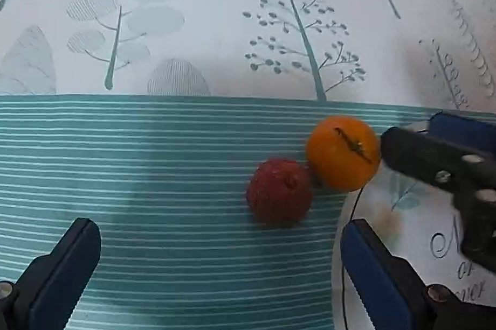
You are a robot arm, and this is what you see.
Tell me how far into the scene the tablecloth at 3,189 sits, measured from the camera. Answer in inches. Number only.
5.9
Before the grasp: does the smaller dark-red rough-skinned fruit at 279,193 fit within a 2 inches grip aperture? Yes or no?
yes
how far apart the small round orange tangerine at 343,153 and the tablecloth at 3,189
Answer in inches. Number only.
6.9
